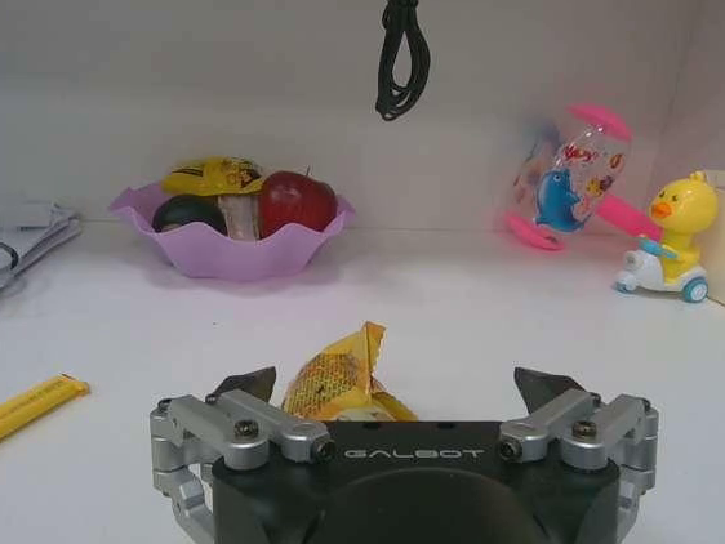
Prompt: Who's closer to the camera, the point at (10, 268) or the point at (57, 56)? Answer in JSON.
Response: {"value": "point at (10, 268)"}

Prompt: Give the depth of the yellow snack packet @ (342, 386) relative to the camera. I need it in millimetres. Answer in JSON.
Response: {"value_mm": 232}

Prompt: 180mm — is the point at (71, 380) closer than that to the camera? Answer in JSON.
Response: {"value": false}

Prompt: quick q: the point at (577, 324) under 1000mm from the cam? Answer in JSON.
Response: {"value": true}

